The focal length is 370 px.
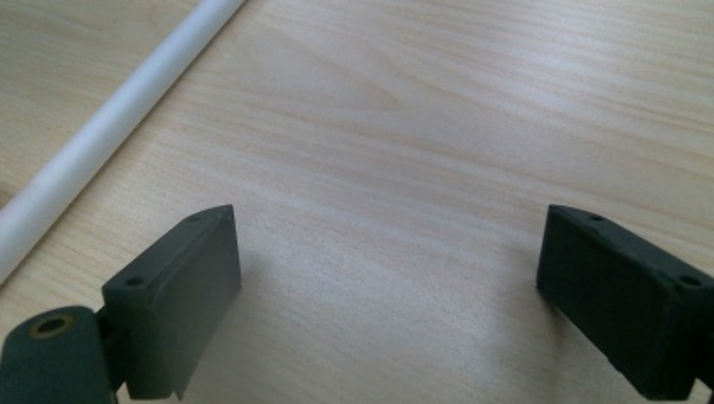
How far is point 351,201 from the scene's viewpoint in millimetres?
114

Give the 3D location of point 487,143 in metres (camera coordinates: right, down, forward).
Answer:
(0.044, -0.020, 0.124)

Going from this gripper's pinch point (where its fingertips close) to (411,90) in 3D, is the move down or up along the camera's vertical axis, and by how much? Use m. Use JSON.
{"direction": "up", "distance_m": 0.048}

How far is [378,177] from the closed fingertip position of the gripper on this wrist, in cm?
1.5

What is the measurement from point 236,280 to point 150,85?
0.082 metres

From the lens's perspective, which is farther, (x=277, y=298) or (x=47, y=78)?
(x=47, y=78)

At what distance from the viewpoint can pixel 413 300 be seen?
0.099 m

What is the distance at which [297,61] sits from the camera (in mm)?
143

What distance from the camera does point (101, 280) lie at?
102 mm

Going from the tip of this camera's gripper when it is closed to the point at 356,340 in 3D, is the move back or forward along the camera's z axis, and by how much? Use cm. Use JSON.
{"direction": "back", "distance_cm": 1.8}

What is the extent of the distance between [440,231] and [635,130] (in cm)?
8.1

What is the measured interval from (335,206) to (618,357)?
0.076m

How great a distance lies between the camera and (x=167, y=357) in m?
0.058

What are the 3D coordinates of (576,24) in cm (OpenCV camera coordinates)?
(9.2, -7.4, 15.2)

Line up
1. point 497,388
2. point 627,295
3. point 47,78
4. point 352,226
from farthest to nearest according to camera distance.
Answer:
point 47,78
point 352,226
point 497,388
point 627,295

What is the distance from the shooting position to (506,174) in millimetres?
118

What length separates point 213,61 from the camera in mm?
143

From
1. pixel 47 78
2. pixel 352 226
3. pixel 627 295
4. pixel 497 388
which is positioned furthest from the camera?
pixel 47 78

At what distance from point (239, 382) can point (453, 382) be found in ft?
0.173

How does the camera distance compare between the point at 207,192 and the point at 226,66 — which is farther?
the point at 226,66

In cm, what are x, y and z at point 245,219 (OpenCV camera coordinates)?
(-3.4, 0.5, 11.1)

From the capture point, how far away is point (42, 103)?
0.134 meters

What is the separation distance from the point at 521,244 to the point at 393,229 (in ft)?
0.123

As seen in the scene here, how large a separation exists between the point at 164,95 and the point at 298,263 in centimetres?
8.5

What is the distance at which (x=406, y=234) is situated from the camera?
0.108 meters

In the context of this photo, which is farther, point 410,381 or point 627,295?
point 410,381

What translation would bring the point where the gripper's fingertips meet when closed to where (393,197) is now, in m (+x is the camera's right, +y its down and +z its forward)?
(0.003, -0.008, 0.002)
